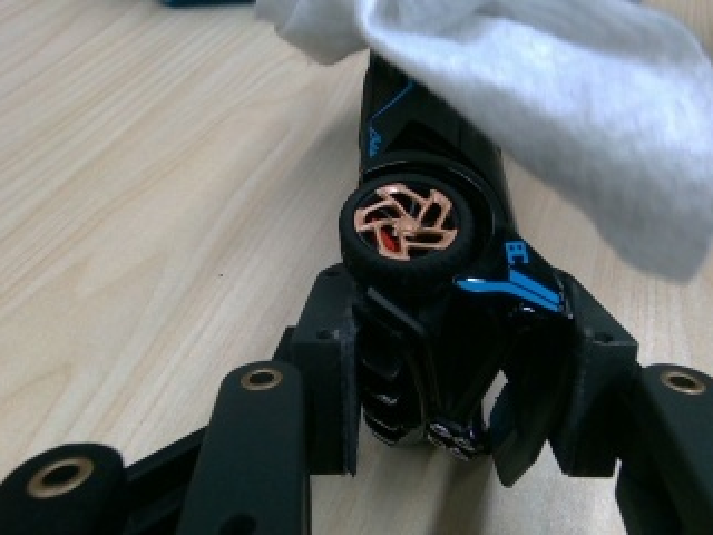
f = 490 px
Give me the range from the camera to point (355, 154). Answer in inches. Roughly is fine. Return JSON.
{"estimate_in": 7}
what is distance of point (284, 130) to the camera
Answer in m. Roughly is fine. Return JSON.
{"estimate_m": 0.20}
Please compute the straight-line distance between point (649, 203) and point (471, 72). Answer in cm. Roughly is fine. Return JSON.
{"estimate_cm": 4}
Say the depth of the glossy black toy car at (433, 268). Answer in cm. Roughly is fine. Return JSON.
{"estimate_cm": 7}
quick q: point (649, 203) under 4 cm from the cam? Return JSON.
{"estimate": false}
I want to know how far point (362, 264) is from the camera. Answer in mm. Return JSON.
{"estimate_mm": 77}
